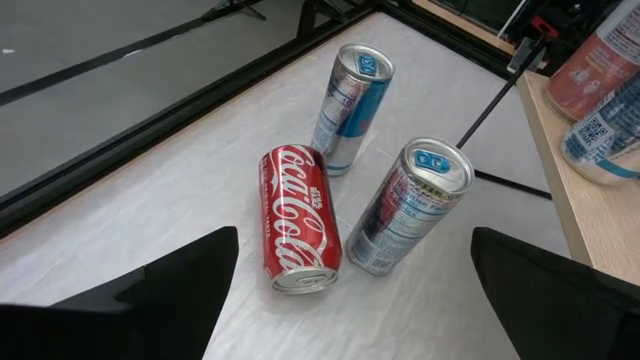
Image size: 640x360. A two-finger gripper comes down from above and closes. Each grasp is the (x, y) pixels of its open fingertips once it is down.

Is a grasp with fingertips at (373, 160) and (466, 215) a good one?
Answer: Yes

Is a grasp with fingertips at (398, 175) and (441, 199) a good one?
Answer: No

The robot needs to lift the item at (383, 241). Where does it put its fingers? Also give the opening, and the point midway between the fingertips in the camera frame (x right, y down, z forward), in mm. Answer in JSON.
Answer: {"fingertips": [[379, 159], [460, 221]], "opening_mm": 75, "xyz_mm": [72, 5, 243]}

